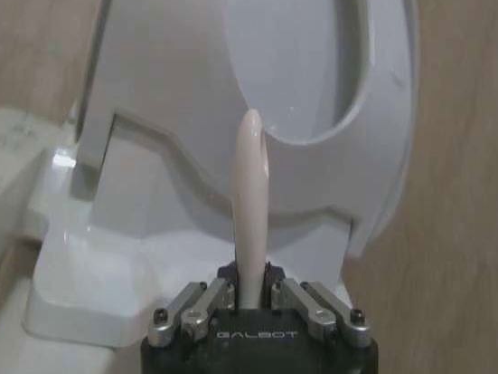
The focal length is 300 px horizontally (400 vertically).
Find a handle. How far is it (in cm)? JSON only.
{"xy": [252, 197], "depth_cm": 16.0}
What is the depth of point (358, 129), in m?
0.35
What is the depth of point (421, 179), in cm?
68.7
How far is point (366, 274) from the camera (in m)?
0.76
